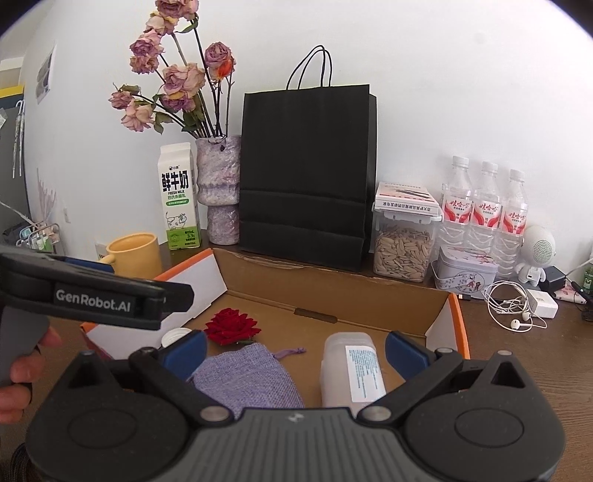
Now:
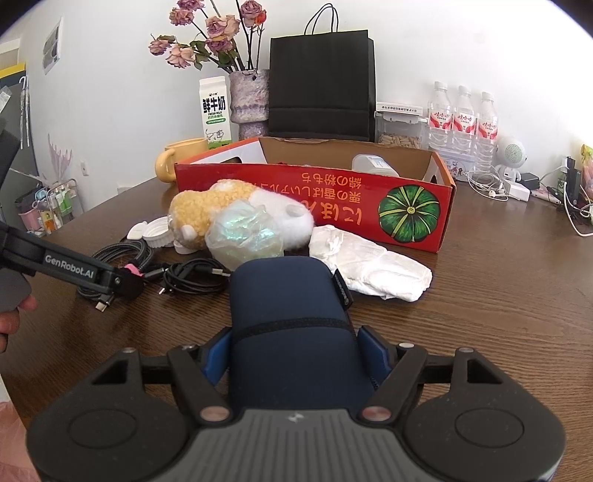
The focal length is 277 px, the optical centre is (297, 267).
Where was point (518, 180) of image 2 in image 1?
[542, 282]
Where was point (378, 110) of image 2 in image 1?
[378, 206]
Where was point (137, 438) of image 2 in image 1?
on the gripper
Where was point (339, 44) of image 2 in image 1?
[330, 104]
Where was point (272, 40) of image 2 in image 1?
[246, 96]
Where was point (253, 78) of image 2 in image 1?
[221, 148]
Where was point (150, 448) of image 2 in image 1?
on the gripper
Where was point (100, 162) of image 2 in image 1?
[79, 213]
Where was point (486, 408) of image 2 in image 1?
on the gripper
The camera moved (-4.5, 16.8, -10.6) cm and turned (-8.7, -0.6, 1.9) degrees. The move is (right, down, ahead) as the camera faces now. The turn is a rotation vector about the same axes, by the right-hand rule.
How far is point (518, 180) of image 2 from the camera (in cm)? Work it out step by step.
Match in image 1: (542, 282)
Lens distortion: too large to triangulate
Depth ≈ 49.6 cm
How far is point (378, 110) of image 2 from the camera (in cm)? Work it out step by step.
Match in image 1: (378, 206)
Lens distortion: too large to triangulate
Depth ≈ 47.4 cm
